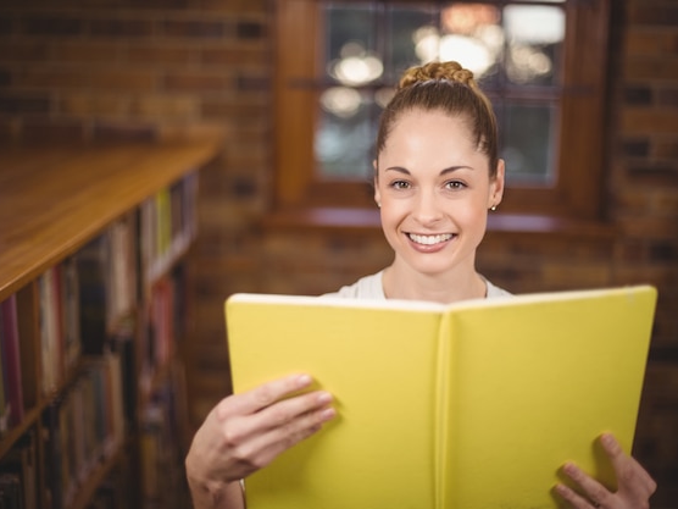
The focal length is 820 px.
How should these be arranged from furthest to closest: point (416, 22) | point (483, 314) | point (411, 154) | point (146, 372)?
point (416, 22) > point (146, 372) > point (411, 154) > point (483, 314)

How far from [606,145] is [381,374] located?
81.2 inches

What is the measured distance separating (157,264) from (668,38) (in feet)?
5.84

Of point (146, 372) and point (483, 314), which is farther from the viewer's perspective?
point (146, 372)

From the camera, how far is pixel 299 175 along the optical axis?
2951mm

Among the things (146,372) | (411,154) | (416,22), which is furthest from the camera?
(416,22)

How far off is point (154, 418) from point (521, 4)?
181 centimetres

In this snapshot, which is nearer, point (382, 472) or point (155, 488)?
point (382, 472)

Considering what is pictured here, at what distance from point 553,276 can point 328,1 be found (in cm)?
123

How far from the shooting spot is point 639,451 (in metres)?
2.91

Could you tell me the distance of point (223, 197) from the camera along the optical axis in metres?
2.87

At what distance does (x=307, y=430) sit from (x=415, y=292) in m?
0.38

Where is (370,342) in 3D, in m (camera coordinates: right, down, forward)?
(0.04, 0.11, 1.01)

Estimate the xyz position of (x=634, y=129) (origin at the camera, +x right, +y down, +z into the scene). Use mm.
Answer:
(986, -415, 2745)

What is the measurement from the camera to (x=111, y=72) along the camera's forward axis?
2.78 meters

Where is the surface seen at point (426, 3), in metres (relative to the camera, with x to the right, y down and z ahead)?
(0.30, -0.85, 2.79)

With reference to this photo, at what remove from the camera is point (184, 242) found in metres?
2.70

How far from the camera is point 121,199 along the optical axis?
1739 millimetres

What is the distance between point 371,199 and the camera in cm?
296

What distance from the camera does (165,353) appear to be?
2465 millimetres

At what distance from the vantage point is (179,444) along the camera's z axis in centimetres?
278

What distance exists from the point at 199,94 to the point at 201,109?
50mm

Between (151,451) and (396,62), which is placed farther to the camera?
(396,62)
